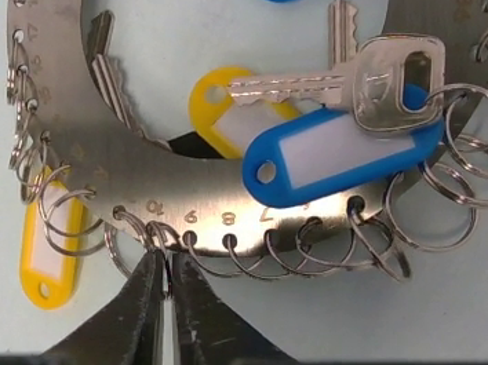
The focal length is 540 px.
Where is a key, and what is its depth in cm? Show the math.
Pixel: (366, 86)
Edges: (230, 84), (443, 84)
Apparent size = 443 - 230 = 213 px
Actual size ≈ 5.3 cm
Depth = focal length × actual size / apparent size = 540 × 5.3 / 213 = 13.4 cm
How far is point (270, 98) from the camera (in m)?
0.145
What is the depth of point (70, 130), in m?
0.168
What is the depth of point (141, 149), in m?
0.160
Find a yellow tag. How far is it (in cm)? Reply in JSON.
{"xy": [228, 126], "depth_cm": 15.2}
